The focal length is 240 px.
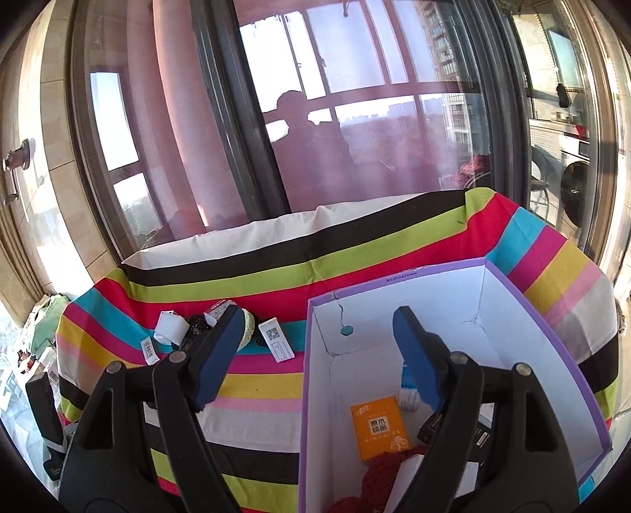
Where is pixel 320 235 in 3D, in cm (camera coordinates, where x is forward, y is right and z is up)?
(38.0, 0.1, 1.9)

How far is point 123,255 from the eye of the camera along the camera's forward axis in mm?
539

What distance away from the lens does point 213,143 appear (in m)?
0.456

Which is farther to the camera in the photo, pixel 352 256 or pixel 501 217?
pixel 352 256

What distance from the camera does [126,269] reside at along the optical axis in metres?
0.438

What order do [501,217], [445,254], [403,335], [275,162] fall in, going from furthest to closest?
[275,162] → [445,254] → [501,217] → [403,335]

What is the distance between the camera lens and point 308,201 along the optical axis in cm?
49.1

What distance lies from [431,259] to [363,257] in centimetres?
11.0

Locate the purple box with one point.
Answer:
(551, 335)

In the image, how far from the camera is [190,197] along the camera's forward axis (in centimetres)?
54.1

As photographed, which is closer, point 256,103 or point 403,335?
point 403,335

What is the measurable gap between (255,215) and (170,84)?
1.359 feet

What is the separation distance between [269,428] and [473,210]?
40.9cm

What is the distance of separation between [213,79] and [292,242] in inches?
12.94

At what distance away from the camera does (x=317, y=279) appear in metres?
0.397

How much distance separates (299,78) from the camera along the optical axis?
378 millimetres

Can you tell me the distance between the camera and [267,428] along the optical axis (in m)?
0.223

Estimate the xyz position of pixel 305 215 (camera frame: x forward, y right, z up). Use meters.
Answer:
(0.382, -0.022, 0.052)
